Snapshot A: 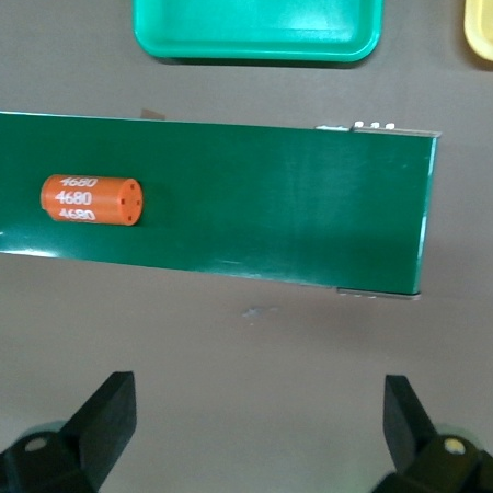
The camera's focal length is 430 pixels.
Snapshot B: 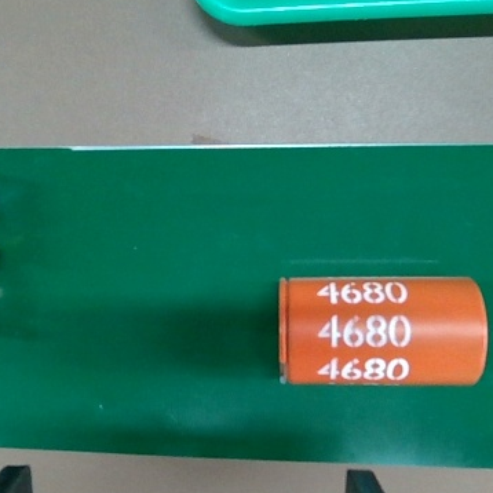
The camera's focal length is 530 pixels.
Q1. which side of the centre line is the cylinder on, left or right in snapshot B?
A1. Right

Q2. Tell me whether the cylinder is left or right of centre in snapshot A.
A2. Left

